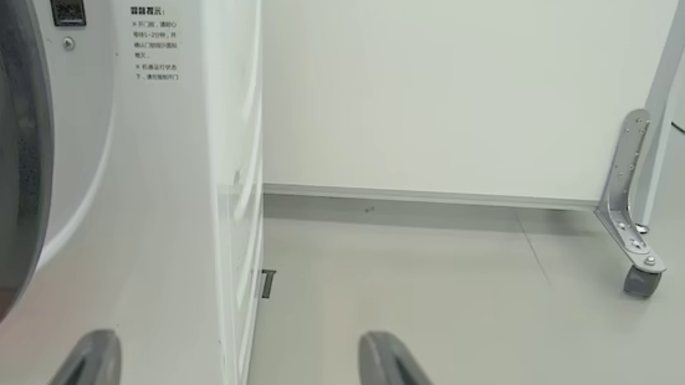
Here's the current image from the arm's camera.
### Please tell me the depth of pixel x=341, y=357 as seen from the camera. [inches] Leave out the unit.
31.2

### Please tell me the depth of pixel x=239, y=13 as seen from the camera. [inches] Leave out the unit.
20.3

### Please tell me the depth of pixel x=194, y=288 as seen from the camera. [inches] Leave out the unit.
18.2

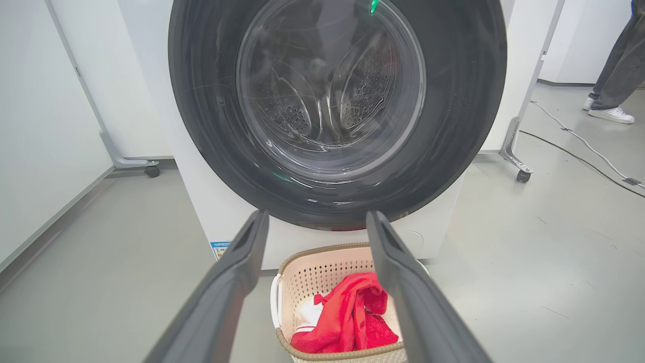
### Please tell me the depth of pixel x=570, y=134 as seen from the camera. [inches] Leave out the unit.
56.9

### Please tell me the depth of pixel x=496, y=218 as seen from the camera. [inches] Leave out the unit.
32.5

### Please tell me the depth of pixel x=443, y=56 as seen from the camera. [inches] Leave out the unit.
13.3

